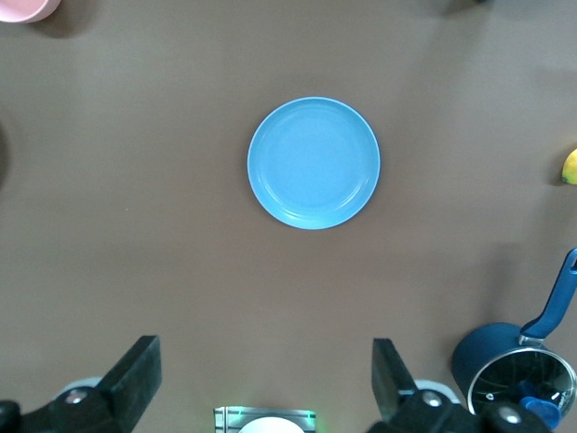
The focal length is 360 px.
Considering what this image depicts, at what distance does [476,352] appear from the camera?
592mm

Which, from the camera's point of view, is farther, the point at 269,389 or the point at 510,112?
the point at 269,389

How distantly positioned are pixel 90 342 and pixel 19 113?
40.7 centimetres

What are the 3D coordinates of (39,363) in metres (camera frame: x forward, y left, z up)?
(0.676, 0.466, -0.276)

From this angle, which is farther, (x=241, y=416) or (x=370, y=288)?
(x=241, y=416)

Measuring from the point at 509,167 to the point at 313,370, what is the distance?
0.481 m

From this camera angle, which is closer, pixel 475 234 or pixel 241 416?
pixel 475 234

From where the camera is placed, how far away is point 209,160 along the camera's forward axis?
56.5cm

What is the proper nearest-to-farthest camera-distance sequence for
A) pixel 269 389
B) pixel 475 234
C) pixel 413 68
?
pixel 413 68
pixel 475 234
pixel 269 389

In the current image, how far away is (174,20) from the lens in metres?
0.513

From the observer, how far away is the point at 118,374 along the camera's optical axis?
0.119m

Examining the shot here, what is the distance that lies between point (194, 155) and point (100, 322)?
0.355 m

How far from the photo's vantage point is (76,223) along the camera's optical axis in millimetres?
599

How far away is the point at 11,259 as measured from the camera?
0.620 meters

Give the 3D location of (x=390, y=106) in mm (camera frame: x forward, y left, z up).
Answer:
(535, -152, 164)

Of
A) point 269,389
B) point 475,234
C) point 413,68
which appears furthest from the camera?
point 269,389

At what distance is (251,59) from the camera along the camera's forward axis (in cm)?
52.4

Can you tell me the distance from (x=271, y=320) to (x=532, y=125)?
20.64 inches

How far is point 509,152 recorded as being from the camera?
0.547 metres

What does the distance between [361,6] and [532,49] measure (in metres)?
0.255

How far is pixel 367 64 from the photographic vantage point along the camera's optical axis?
521 millimetres

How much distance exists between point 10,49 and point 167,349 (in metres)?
0.538

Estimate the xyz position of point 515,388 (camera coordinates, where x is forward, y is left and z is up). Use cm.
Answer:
(57.9, -37.1, -28.2)
